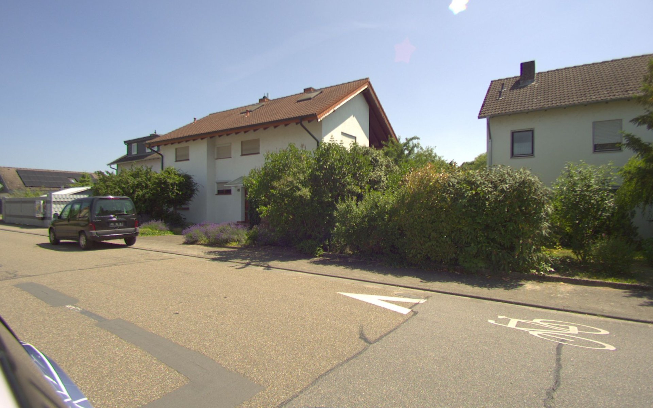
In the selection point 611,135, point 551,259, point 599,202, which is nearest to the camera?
point 551,259

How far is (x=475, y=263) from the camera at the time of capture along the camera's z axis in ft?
23.5

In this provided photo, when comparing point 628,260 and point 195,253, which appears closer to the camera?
point 628,260

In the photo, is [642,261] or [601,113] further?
[601,113]

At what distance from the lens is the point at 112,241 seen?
1182 centimetres

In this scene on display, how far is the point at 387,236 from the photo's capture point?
8.31 meters

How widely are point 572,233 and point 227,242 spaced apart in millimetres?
10373

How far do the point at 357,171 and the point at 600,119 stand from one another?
37.5ft

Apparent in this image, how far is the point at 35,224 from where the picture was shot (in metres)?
22.4

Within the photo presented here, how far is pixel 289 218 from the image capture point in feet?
37.7

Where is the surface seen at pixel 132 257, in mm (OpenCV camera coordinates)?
(-5730, 1620, 10290)

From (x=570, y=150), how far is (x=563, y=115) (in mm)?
1533

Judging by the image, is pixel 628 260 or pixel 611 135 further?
pixel 611 135

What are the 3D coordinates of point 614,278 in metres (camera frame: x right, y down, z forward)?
(5.94, 1.50, 6.89)

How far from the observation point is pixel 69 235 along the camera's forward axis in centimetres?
1211

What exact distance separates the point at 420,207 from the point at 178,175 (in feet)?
59.6

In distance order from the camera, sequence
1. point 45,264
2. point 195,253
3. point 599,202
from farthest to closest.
point 195,253 → point 45,264 → point 599,202

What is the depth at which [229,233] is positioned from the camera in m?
12.2

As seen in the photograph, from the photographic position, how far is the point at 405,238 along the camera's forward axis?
8.39 meters

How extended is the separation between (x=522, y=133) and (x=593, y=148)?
9.13ft

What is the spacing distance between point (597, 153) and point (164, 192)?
20466 millimetres

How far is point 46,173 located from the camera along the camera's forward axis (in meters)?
55.1

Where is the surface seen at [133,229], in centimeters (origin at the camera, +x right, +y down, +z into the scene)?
(-661, 91, 1192)
